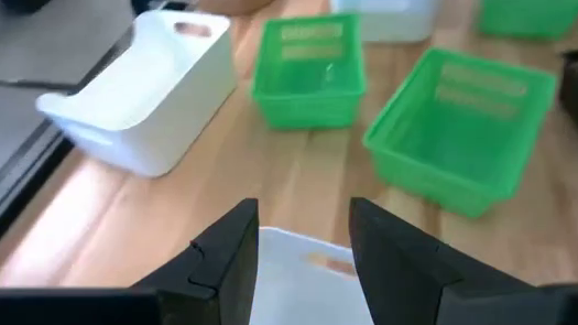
grip width for the green basket at (450, 136) - 115 millimeters.
